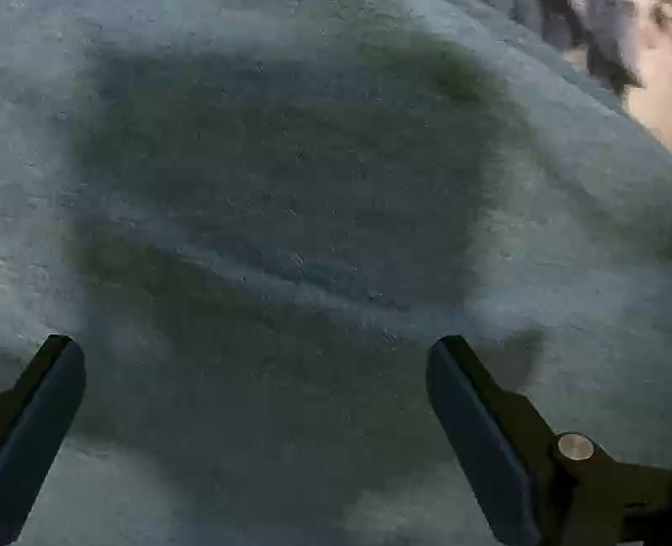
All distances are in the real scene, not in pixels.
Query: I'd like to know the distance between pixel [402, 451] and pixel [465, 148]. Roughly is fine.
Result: 10 centimeters
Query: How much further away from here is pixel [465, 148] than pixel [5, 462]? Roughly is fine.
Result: 9 centimeters
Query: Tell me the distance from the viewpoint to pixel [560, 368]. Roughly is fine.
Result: 18 centimeters
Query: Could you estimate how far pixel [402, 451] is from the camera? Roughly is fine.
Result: 16 centimeters
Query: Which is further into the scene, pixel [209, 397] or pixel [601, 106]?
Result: pixel [601, 106]
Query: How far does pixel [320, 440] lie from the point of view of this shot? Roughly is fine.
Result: 16 centimeters
